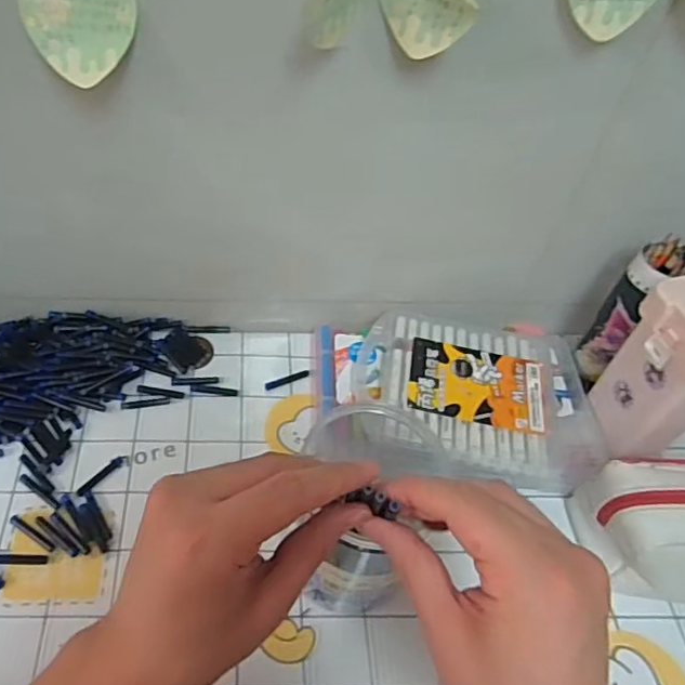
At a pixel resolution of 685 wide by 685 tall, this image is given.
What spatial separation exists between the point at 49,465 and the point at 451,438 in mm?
350

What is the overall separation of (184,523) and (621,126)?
44.3cm

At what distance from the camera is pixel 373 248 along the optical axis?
1.985ft

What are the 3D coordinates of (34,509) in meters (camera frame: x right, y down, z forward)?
(-0.257, 0.139, 0.493)

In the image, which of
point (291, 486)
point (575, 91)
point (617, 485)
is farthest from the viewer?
point (617, 485)

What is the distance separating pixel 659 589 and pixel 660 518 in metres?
0.06

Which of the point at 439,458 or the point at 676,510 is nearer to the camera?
the point at 676,510

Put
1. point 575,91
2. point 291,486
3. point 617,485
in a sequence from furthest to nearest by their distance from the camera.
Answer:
point 617,485
point 575,91
point 291,486

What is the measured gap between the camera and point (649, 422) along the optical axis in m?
0.57

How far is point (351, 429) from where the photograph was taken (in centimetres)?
56.4

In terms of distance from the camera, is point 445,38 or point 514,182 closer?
point 445,38

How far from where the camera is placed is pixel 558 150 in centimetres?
51.5

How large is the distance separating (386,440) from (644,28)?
0.36m

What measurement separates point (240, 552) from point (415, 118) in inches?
14.76

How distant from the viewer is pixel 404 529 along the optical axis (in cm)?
32.4

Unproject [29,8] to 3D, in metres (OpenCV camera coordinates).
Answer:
(-0.195, -0.209, 0.351)

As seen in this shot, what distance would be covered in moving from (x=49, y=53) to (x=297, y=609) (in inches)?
17.24

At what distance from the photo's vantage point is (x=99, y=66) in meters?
0.37

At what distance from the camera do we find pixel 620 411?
1.944 ft

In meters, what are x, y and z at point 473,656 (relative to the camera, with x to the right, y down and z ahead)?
(0.054, 0.134, 0.283)

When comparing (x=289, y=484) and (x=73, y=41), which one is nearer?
(x=289, y=484)

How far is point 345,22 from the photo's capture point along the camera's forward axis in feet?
1.30

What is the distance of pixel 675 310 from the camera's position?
1.639 feet
